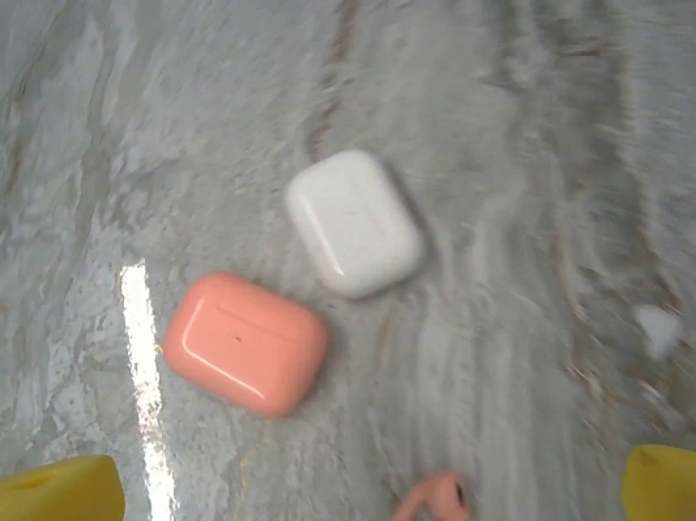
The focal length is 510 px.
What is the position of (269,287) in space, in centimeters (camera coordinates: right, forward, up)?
(-3.3, 21.7, -1.2)

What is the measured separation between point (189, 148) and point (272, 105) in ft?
0.140

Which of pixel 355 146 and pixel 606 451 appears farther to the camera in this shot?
pixel 355 146

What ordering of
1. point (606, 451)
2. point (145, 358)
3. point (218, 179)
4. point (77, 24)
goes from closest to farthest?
point (606, 451) < point (145, 358) < point (218, 179) < point (77, 24)

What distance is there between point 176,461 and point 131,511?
0.080ft

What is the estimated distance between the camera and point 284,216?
0.226 meters

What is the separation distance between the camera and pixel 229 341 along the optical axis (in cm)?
19.0

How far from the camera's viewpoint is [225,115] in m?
0.241

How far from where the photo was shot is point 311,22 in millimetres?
254

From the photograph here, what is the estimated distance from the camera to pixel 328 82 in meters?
0.244

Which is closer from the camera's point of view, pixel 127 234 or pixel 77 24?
pixel 127 234

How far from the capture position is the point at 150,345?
0.212 metres

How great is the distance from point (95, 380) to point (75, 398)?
0.035 ft

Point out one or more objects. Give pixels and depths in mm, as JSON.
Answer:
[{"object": "glossy white rounded-square case", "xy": [353, 221], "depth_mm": 202}, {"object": "grey marbled worktop", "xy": [534, 126], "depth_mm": 232}, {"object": "tiny orange-red bent plastic earbud", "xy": [430, 504], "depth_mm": 181}, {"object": "rounded-square orange-red charging case", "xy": [243, 345], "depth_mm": 189}]

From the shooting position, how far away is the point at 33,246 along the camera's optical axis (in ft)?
0.747

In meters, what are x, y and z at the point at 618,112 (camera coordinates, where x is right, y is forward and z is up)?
(0.125, 0.232, 0.068)

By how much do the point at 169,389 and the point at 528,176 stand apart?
178 mm

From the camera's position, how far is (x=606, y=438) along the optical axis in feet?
0.631
